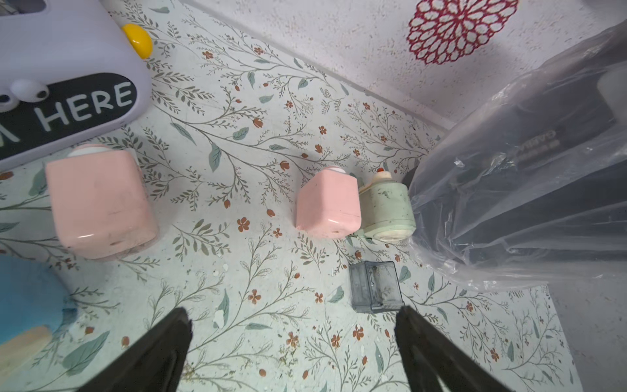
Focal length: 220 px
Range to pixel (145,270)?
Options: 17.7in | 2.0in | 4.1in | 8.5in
8.5in

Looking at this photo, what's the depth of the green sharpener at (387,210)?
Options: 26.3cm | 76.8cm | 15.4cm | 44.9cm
26.3cm

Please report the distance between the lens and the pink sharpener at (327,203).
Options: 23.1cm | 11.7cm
23.1cm

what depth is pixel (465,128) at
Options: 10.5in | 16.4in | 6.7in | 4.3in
10.5in

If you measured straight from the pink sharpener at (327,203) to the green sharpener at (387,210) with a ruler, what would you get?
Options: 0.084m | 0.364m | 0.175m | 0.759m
0.084m

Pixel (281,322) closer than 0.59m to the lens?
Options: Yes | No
Yes

